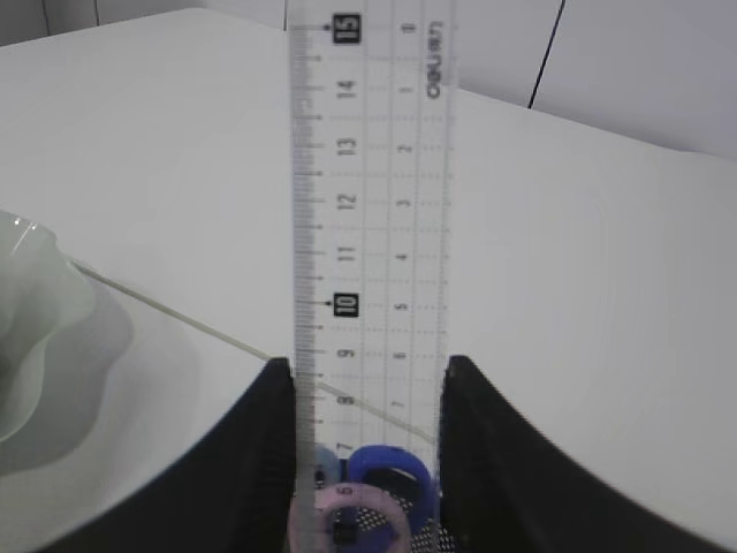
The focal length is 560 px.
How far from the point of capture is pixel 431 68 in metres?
0.099

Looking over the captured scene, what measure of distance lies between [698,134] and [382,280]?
2.483 ft

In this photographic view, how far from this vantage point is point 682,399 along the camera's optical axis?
354mm

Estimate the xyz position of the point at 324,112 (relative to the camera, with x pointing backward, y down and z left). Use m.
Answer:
(-0.101, -0.025, 0.008)

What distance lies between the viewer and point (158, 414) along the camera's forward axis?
0.297m

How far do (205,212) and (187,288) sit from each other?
0.313ft

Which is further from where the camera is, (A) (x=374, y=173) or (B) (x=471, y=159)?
(B) (x=471, y=159)

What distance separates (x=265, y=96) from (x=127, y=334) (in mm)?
412

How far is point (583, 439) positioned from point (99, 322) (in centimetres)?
29.0

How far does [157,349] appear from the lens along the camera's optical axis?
33.2 centimetres

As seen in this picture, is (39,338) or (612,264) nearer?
(39,338)

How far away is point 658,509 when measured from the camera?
28.8 cm

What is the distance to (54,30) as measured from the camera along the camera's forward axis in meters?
1.139

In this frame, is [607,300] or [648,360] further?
[607,300]

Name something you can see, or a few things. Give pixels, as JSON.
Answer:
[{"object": "clear ruler", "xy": [371, 195]}]

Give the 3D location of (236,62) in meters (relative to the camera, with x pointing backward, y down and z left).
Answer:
(-0.758, -0.256, 0.179)

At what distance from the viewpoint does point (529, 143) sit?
0.666m

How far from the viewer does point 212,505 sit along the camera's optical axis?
0.068 m
